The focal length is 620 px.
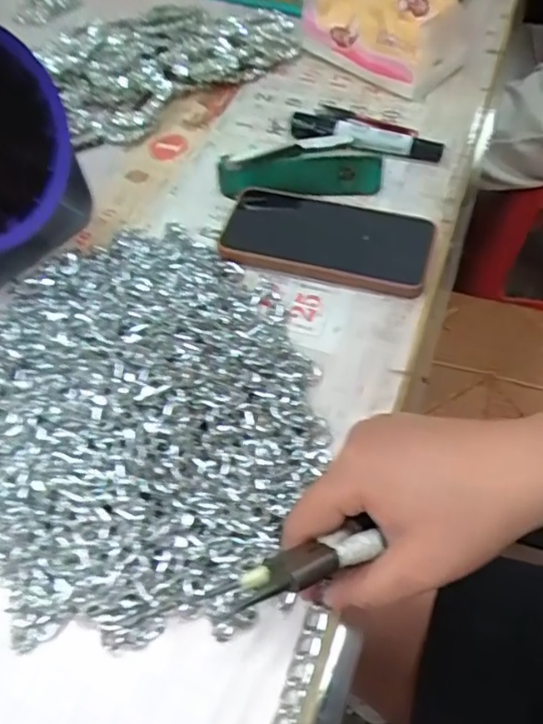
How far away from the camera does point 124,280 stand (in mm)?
421

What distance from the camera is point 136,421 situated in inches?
12.87

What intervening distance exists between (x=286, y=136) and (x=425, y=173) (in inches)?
5.12

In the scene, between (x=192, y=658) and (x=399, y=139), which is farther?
(x=399, y=139)

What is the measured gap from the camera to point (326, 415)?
1.279 ft

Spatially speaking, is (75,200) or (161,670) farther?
(75,200)

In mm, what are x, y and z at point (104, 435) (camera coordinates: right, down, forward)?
(-87, 38, 323)

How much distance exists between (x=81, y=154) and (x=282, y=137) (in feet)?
0.601

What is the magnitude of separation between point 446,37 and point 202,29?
247 mm

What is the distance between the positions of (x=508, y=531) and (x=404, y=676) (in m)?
0.252

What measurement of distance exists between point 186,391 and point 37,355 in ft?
0.350

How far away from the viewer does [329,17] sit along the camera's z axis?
631 mm

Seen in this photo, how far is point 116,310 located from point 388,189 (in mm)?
260

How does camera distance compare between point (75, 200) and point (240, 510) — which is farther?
point (75, 200)

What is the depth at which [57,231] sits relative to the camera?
1.619ft

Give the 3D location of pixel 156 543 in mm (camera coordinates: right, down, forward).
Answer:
(-59, 92, 314)

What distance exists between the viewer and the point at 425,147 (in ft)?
1.752

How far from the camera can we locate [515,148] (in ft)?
3.195

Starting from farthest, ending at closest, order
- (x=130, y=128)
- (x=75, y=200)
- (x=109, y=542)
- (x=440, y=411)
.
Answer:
(x=440, y=411) → (x=130, y=128) → (x=75, y=200) → (x=109, y=542)

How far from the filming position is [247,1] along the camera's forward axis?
72.5 cm

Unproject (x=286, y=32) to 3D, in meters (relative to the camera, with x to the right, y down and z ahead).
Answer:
(0.017, -0.366, 0.689)

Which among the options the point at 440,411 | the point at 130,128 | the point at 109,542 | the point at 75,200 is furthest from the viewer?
the point at 440,411

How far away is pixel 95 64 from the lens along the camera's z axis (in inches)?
23.80
